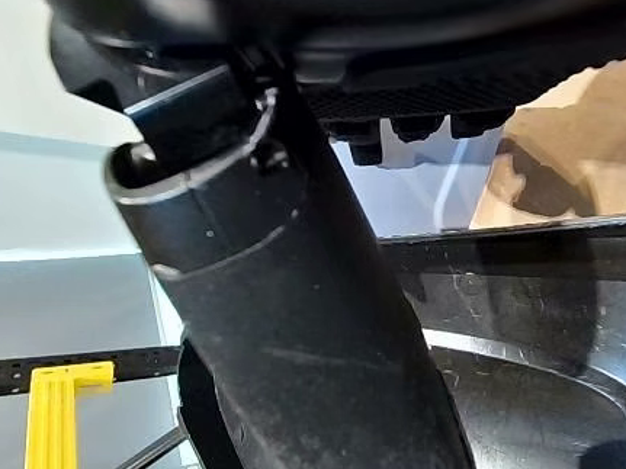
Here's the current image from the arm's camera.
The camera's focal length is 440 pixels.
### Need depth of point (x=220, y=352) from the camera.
~2.6 inches

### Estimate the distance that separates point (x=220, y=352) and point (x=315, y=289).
~0.7 inches

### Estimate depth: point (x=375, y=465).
~2.9 inches

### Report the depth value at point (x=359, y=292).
~2.6 inches

